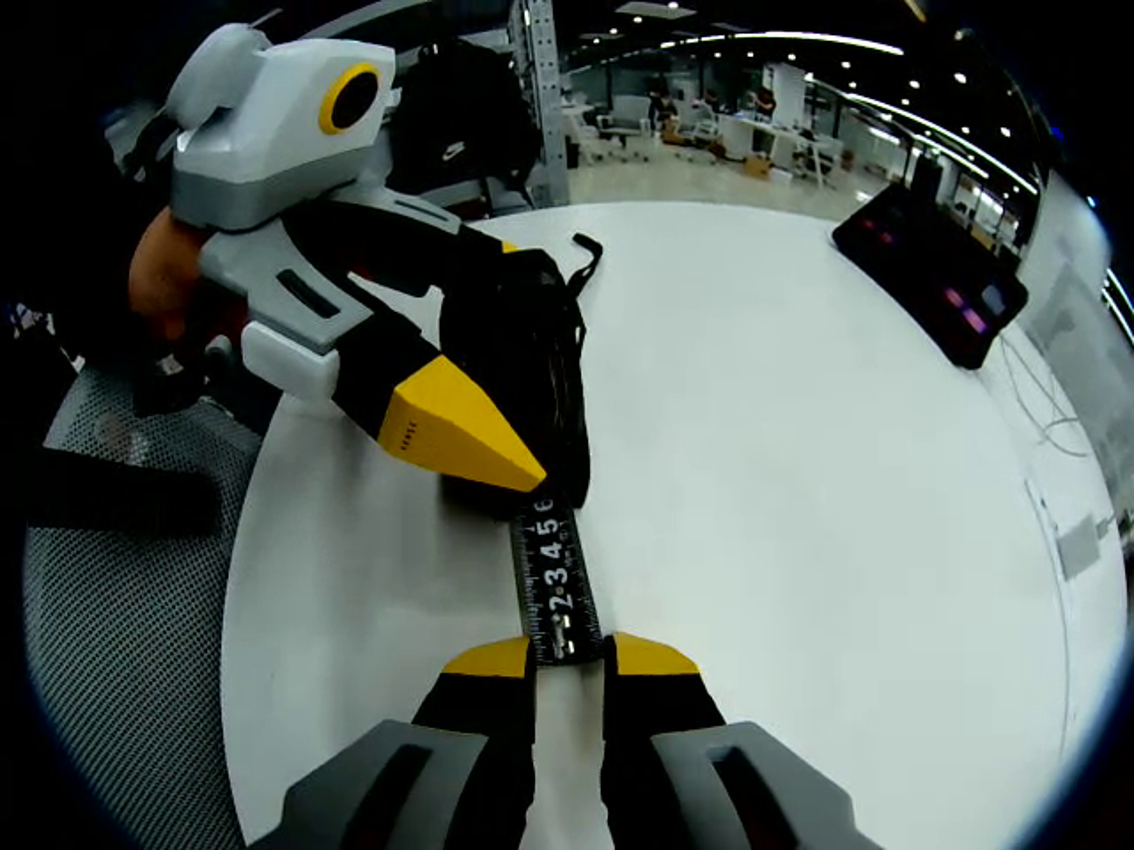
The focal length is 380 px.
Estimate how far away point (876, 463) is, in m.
0.155
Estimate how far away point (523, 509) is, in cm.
14.7
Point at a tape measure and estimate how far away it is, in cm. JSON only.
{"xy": [557, 601], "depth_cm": 12.2}
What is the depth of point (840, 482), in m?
0.151
